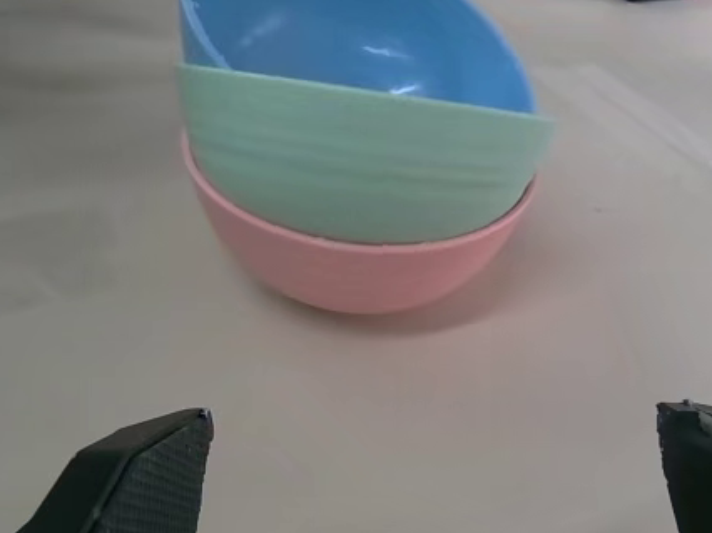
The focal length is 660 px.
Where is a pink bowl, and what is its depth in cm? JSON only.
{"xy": [368, 259], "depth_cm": 20.6}
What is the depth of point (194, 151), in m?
0.209
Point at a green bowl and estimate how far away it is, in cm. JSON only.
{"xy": [350, 159], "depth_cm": 18.6}
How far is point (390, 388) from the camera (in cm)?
22.4
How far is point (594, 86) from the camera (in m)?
0.419
